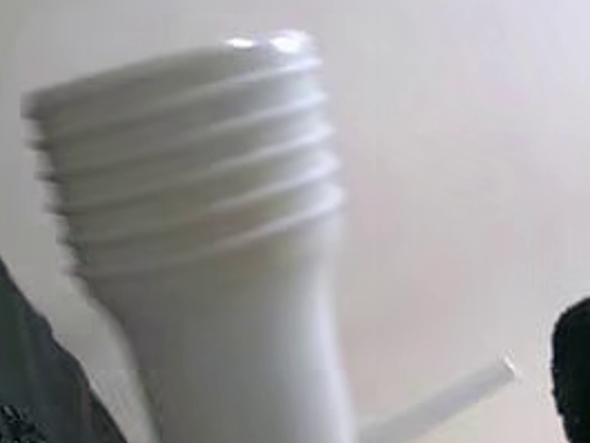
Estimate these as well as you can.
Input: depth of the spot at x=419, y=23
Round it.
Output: 83cm
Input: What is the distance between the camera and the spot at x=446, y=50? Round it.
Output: 83cm
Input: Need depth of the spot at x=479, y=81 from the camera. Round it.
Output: 84cm
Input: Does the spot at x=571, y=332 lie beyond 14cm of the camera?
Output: no
